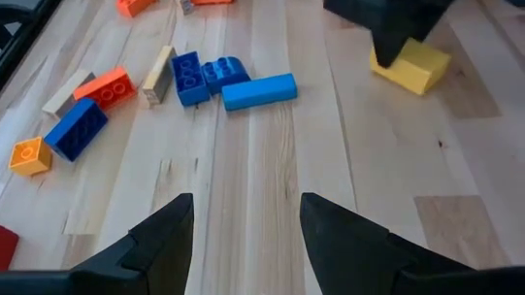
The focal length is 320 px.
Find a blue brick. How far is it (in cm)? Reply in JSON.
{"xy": [82, 123], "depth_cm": 33.8}
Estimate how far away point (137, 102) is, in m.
0.37
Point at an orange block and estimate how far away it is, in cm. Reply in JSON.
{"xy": [110, 88], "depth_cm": 36.4}
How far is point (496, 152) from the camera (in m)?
0.25
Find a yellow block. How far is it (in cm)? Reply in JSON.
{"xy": [418, 68], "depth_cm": 28.2}
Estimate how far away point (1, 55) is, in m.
0.46
